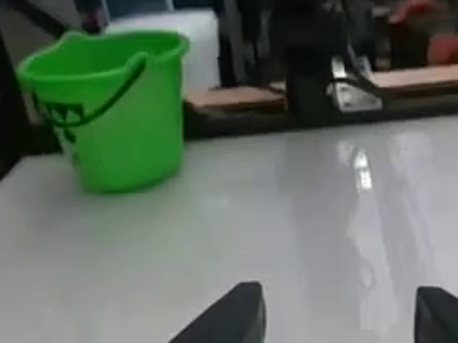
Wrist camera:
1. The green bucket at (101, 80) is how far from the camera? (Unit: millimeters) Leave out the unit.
536
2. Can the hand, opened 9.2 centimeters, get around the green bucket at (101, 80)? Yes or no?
no
